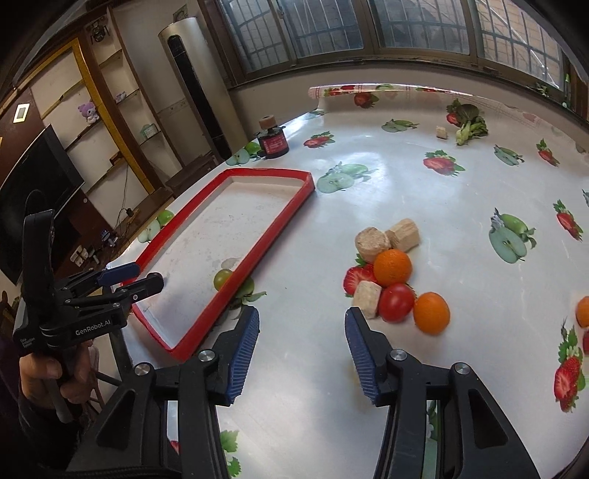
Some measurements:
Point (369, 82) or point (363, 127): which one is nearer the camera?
point (363, 127)
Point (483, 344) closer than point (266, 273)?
yes
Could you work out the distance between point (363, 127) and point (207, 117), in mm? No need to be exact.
about 1707 mm
